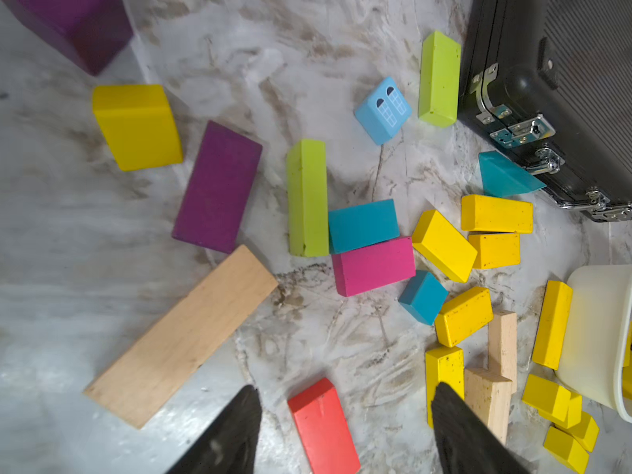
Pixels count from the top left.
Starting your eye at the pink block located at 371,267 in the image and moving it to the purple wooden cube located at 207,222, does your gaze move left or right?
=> Left.
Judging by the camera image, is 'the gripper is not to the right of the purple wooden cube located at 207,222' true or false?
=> False.
